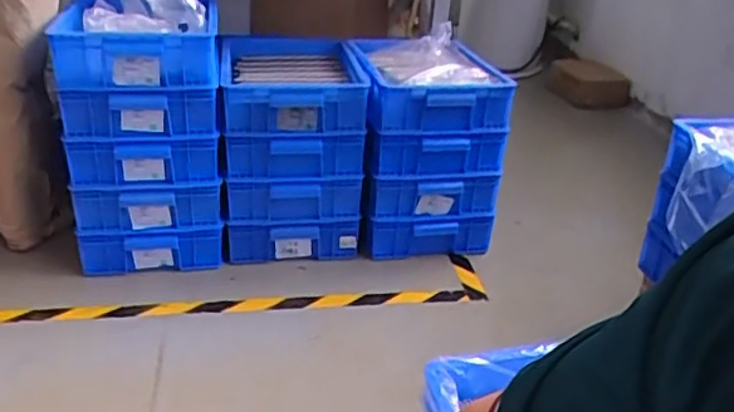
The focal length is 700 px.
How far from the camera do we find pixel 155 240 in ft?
4.71

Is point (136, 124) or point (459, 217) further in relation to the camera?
point (459, 217)

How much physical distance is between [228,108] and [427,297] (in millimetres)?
561

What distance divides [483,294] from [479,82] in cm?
45.1

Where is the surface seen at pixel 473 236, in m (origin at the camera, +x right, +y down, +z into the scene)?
(0.244, 0.071, 1.605)

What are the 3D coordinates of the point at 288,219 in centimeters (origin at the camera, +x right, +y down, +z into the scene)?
(-16.9, 2.8, 149.9)

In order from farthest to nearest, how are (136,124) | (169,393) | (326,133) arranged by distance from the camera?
(326,133) > (136,124) > (169,393)

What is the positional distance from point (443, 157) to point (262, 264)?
0.46 metres

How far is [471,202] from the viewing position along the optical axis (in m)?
1.57

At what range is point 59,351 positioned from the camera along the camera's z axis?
123.3cm

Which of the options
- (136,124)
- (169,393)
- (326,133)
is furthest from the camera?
(326,133)

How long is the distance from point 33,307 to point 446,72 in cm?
95.4

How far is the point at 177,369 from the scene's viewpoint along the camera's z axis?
1.22m

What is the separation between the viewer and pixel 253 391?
1.22m

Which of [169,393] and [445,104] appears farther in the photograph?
[445,104]

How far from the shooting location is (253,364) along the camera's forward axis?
126.6cm

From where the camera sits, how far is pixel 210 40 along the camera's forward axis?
141.4cm

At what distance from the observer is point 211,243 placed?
1.48m

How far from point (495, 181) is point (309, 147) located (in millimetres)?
424

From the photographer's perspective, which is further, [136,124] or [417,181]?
[417,181]

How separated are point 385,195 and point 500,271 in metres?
0.30

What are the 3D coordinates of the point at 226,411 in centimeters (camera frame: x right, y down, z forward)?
(-23.6, 34.6, 117.8)

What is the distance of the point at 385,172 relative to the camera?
1.50m
